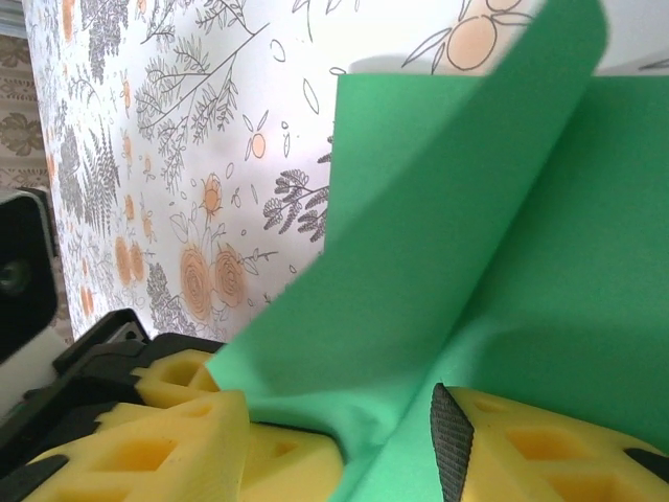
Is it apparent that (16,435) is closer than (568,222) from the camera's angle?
No

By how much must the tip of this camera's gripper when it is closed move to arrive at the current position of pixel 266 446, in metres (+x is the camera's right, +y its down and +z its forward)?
(-0.020, 0.015, 0.011)

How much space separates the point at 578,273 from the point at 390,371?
0.144 feet

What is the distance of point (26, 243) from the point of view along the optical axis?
4.35 inches

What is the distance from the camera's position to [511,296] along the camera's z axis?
0.084 metres

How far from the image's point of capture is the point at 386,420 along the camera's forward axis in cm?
10.2

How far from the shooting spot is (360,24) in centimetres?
10.9

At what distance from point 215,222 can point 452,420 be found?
14.4cm

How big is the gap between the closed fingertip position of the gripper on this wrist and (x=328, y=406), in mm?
8

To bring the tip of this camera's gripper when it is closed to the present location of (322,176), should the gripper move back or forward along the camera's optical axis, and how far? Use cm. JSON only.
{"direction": "forward", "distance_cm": 3.6}

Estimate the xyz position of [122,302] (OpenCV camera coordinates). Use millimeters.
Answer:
(-184, 45, 347)

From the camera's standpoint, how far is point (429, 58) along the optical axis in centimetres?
9.5

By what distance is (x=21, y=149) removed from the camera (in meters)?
0.645

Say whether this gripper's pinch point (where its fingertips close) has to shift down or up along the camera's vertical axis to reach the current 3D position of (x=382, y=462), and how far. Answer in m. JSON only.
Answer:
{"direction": "down", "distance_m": 0.023}

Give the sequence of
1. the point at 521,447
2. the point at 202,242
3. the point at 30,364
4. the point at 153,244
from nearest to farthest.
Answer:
the point at 521,447 < the point at 30,364 < the point at 202,242 < the point at 153,244

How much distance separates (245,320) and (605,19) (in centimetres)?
15.8

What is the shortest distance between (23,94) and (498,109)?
2.678ft

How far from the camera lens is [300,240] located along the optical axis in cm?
14.2

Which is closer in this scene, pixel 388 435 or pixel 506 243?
pixel 506 243

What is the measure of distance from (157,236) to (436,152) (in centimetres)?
22.0

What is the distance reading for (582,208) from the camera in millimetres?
75

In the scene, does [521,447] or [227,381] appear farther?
[227,381]

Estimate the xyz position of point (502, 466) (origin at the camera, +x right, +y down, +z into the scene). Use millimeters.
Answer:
(24, 32, 59)

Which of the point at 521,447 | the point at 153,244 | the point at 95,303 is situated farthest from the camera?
the point at 95,303

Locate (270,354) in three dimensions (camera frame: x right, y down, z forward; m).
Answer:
(-0.016, 0.024, 0.095)

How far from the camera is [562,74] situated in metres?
0.071

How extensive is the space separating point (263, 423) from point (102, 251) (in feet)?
1.104
